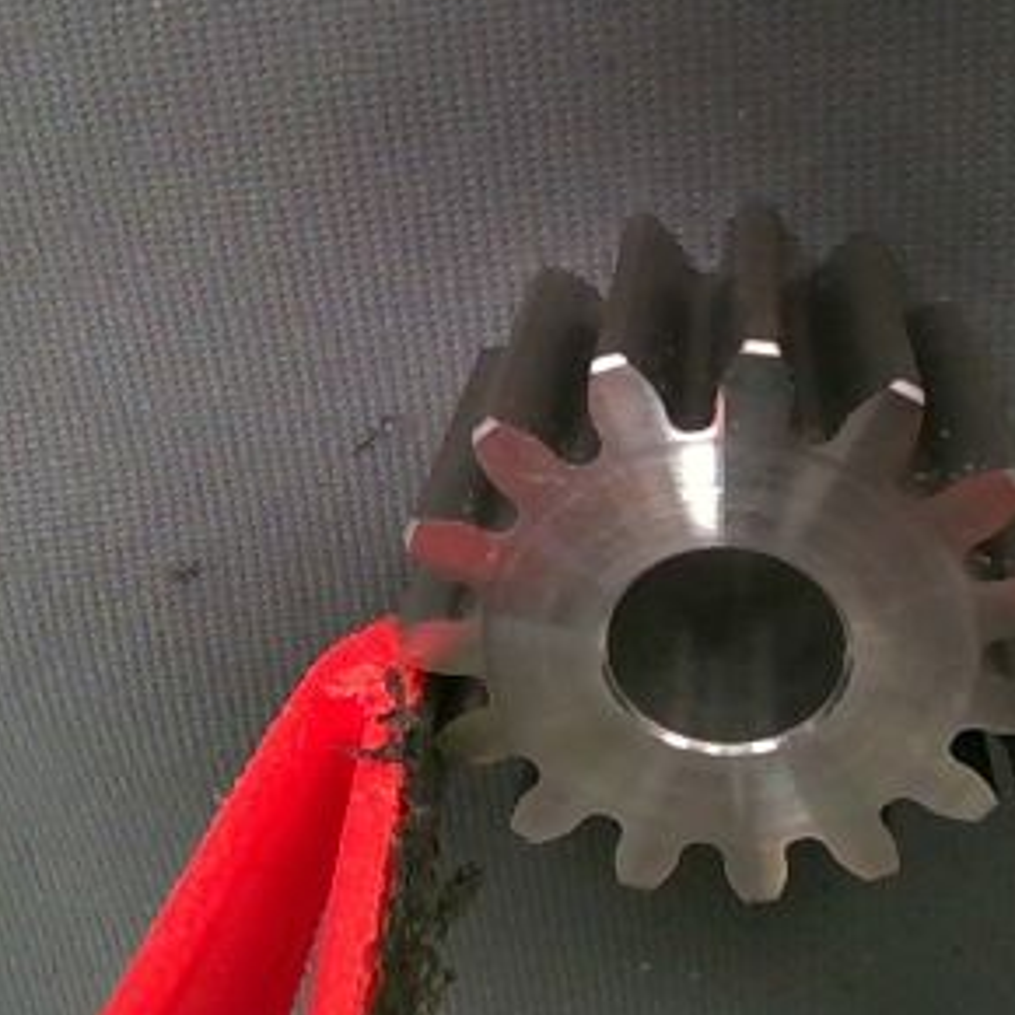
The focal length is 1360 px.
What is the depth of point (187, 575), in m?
0.116
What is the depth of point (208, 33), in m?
0.096
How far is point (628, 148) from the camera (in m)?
0.097
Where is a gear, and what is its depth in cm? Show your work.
Position in the image: (733, 635)
Endpoints: (609, 290), (826, 847)
Size in pixels = sqrt((826 - 609)**2 + (847 - 290)**2) = 598 px
Physical size ~ 3.8 cm
Distance = focal length * physical size / size in pixels = 1360 * 3.8 / 598 = 8.6 cm
